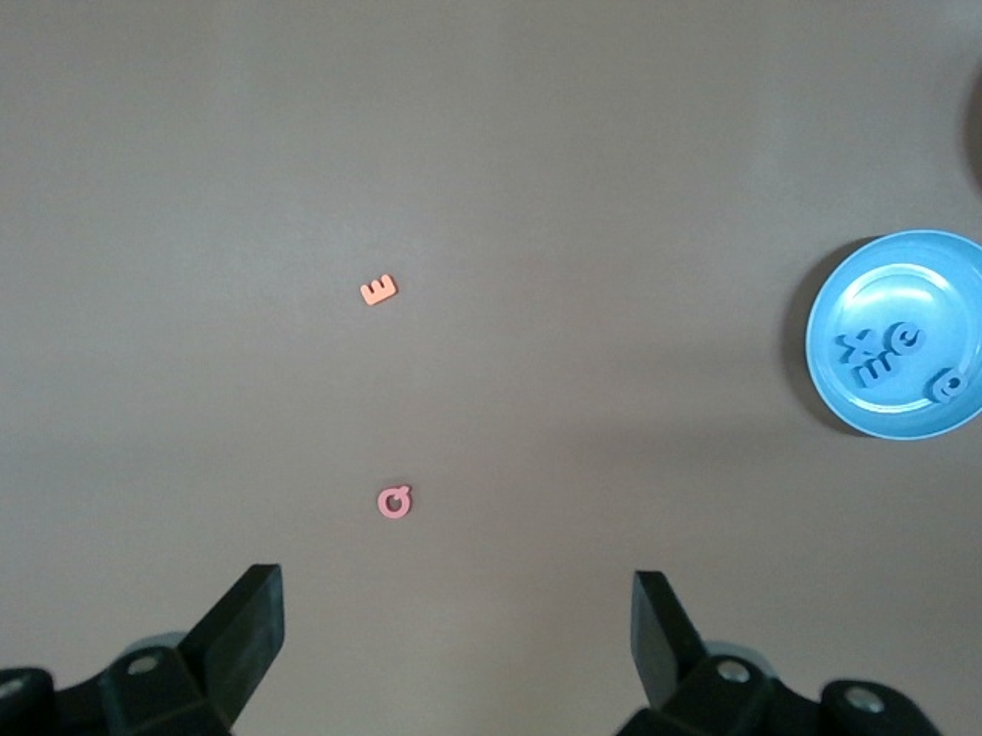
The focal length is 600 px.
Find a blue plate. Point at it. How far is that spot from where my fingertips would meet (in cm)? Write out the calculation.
Where the fingertips would meet: pixel (458, 599), depth ≈ 16.4 cm
Blue plate: pixel (896, 336), depth ≈ 56.6 cm
Forward = object depth - fingertip depth = 56.6 - 16.4 = 40.2 cm
Right of the fingertips ≈ 39.5 cm
Down from the fingertips ≈ -9.9 cm
Total distance = √(forward² + right² + down²) = √(40.2² + 39.5² + (-9.9)²) = 57.2 cm
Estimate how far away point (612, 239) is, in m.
0.58
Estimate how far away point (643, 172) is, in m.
0.57
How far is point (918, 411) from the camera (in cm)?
57.3
